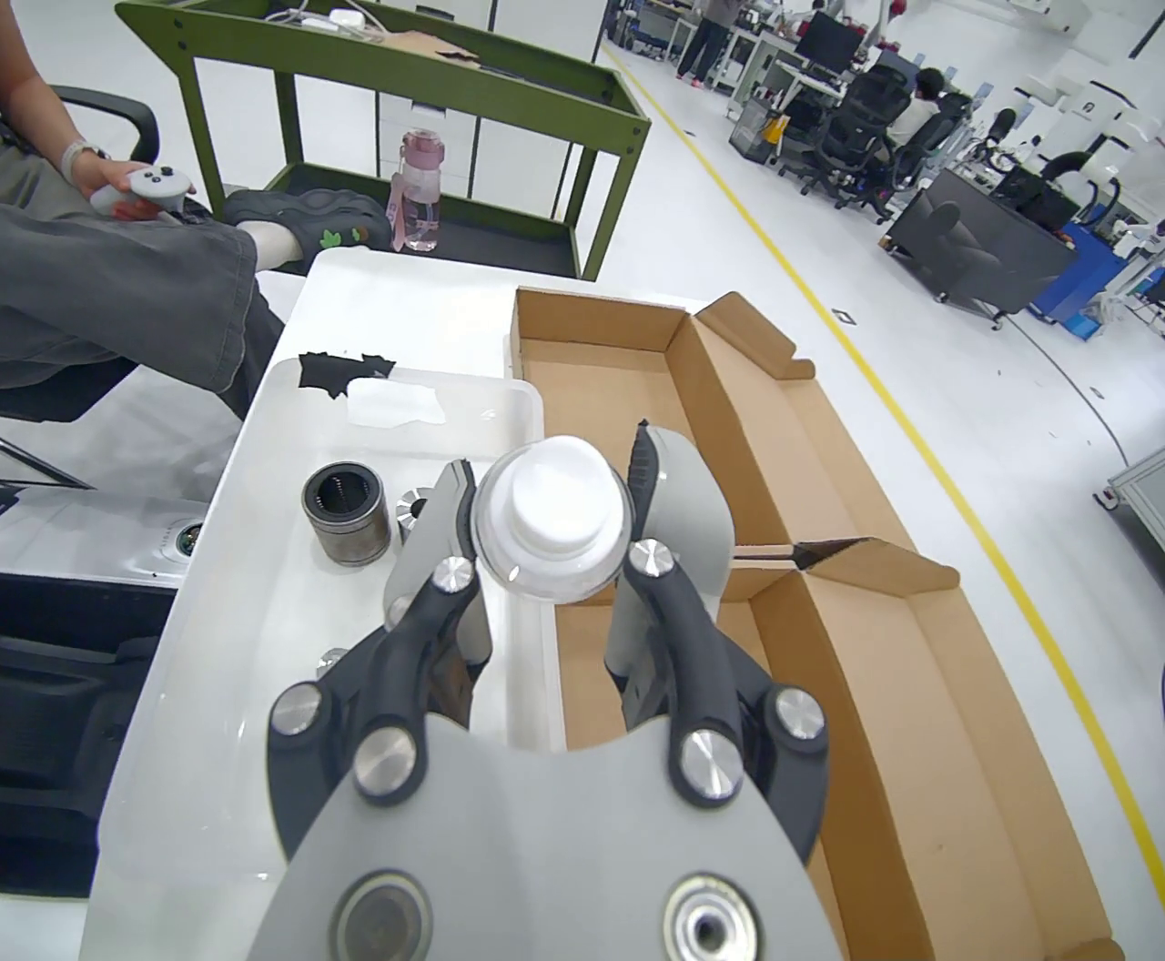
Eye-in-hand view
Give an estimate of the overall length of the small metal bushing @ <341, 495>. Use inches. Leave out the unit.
3.1
